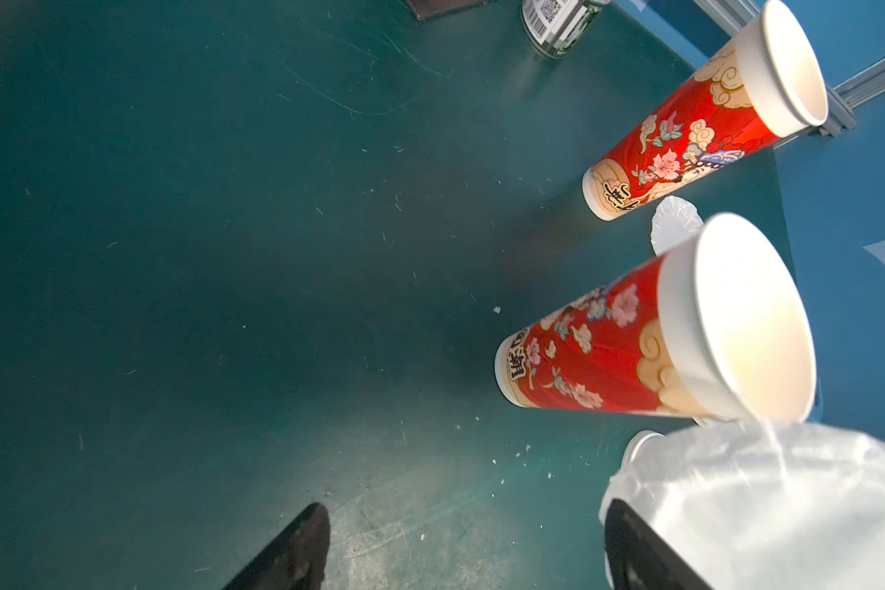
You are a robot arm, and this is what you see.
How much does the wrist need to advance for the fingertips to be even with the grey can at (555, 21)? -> 37.8 centimeters
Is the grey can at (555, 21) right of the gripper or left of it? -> Right
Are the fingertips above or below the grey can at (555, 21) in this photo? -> Below
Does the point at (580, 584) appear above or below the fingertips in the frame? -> Below
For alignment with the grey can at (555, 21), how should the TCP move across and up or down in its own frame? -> Right by 9.4 centimeters, up by 19.1 centimeters
